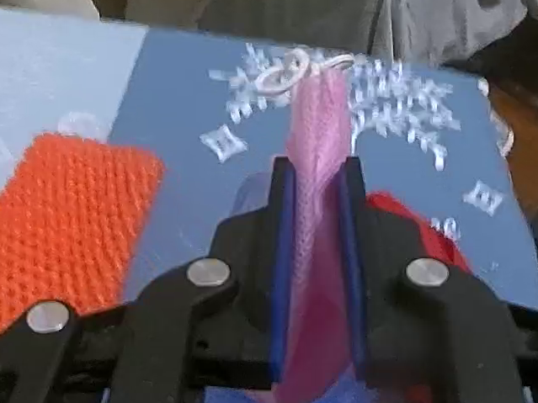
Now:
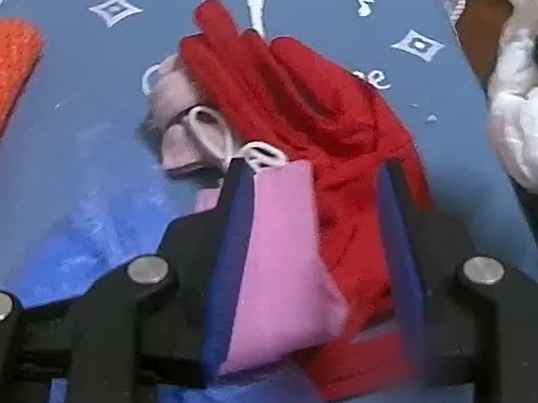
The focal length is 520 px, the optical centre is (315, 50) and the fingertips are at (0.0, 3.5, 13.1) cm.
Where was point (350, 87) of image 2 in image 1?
[431, 237]
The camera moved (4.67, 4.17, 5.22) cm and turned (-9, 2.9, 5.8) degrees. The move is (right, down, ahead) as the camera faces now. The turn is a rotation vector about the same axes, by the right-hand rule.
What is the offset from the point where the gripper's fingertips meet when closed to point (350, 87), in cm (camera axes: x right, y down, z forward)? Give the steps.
In image 1: (431, 237)
Lens distortion: too large to triangulate
Depth ~ 25.4 cm
Right of the camera = (x - centre x) * depth / focal length = (350 - 315) * 25.4 / 520 = 1.7 cm
Down from the camera = (y - centre y) * depth / focal length = (87 - 50) * 25.4 / 520 = 1.8 cm
Offset = (right, down, depth) - fingertips = (1.7, 1.8, 25.4) - (0.0, 3.5, 13.1) = (1.7, -1.7, 12.3) cm
Would closing now pinch that exact spot? no
